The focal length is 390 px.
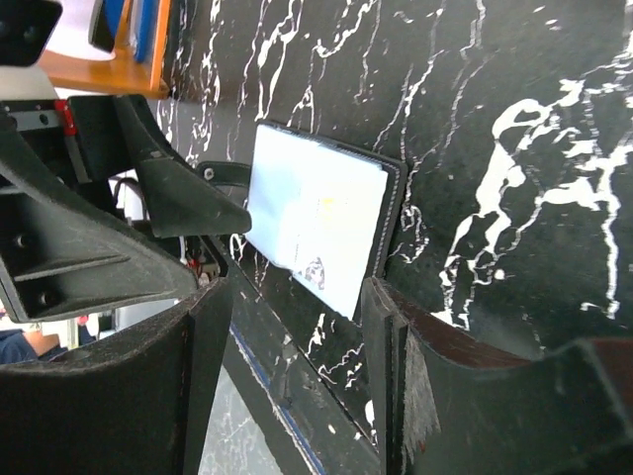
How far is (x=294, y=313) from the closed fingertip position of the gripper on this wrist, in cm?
16.1

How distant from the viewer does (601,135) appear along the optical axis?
139 mm

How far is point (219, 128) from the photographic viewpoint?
0.38 metres

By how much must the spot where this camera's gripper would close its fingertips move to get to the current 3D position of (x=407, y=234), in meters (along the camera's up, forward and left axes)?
(0.021, 0.062, -0.057)

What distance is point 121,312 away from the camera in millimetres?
841

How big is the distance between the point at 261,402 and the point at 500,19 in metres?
0.34

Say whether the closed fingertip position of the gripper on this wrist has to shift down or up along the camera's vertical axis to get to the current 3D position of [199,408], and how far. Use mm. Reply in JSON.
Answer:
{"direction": "down", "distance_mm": 29}

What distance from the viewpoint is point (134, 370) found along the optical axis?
0.224 feet

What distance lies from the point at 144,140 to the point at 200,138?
0.542 ft

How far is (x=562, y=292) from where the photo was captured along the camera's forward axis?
0.503ft

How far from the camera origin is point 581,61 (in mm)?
141

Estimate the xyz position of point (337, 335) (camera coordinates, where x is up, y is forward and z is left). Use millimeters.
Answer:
(-65, 266, -14)

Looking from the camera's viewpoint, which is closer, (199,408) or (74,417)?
(74,417)

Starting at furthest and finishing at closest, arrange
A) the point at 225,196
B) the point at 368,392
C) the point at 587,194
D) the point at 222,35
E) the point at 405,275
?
the point at 222,35, the point at 225,196, the point at 368,392, the point at 405,275, the point at 587,194

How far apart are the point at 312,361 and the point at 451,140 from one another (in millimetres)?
187

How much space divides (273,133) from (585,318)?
0.730 feet

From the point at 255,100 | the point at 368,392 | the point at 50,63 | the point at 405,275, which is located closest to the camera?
the point at 405,275

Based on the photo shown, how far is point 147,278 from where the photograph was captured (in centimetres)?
18.5

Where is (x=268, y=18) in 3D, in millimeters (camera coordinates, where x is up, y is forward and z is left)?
(171, 296, 37)

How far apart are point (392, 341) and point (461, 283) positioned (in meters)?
0.10

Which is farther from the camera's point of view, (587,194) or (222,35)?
(222,35)

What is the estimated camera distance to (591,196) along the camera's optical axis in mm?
143

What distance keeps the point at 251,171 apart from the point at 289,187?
55 mm

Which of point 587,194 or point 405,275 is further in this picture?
point 405,275

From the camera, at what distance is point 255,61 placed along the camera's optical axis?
0.32 m

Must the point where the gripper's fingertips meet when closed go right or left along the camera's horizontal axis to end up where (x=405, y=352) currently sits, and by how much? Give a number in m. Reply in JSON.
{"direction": "right", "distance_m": 0.029}

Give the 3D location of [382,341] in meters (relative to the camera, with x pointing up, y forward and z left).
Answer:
(-0.031, 0.119, -0.020)
